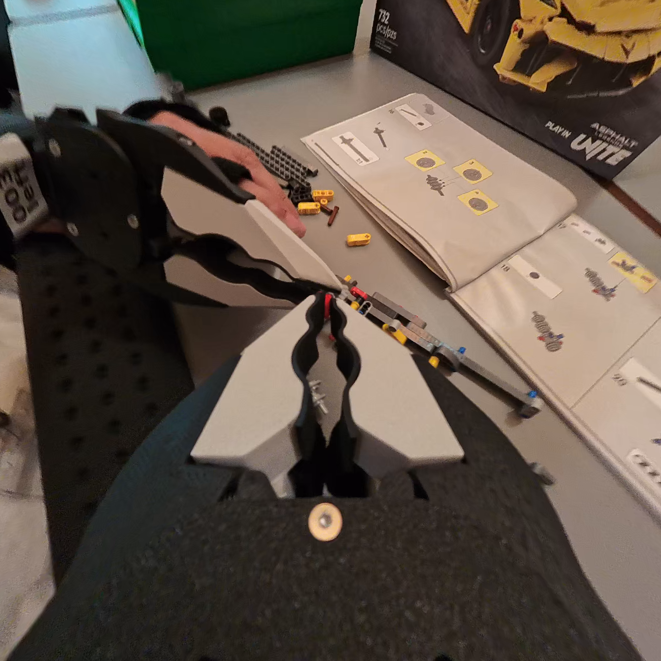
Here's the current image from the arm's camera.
- range to the grey table near column 357, row 107: 37 centimeters
- farther from camera (the spot at column 181, row 124 vs the green box near column 243, row 35): the green box near column 243, row 35
- closer to camera (the spot at column 597, row 345 vs the spot at column 399, row 128): the spot at column 597, row 345
- 3D dist the green box near column 243, row 35 to the grey table near column 357, row 107: 16 centimeters
- estimated 3D distance, the open instruction booklet near column 465, row 186 to the spot at column 12, row 479: 45 centimeters
- measured depth of the open instruction booklet near column 465, row 186: 31 centimeters
